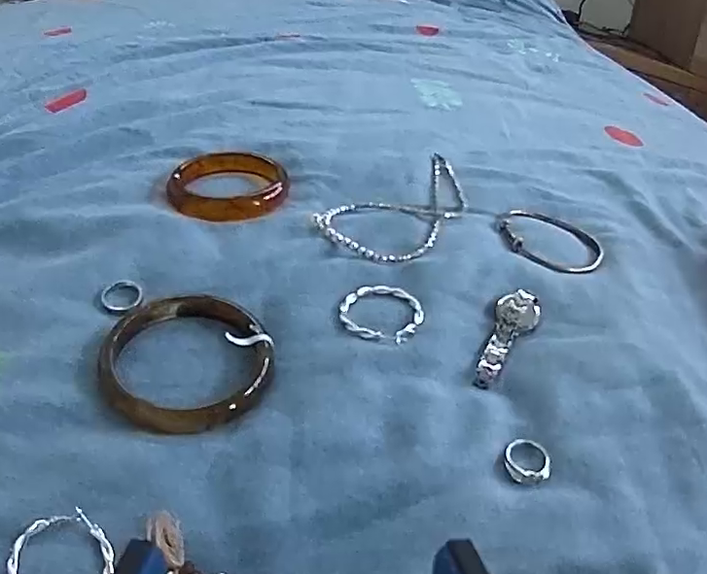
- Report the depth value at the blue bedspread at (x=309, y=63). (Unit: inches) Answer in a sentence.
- The estimated depth of the blue bedspread at (x=309, y=63) from the camera is 24.2 in.
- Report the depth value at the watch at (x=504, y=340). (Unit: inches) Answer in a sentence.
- The estimated depth of the watch at (x=504, y=340) from the camera is 11.2 in.
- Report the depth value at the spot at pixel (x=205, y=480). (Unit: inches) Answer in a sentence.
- The estimated depth of the spot at pixel (x=205, y=480) from the camera is 8.2 in.
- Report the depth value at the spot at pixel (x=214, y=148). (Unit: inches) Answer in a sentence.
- The estimated depth of the spot at pixel (x=214, y=148) from the camera is 16.1 in.
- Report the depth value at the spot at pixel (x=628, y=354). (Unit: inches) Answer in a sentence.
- The estimated depth of the spot at pixel (x=628, y=354) from the camera is 11.0 in.
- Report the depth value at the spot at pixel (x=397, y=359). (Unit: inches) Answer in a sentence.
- The estimated depth of the spot at pixel (x=397, y=359) from the camera is 10.5 in.
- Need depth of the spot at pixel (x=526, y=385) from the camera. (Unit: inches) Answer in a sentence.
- Relative to the camera, the spot at pixel (x=526, y=385) sits at a depth of 10.3 in.
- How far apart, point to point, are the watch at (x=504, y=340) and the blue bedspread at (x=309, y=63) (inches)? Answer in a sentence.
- The blue bedspread at (x=309, y=63) lies at a distance from the watch at (x=504, y=340) of about 17.4 in.
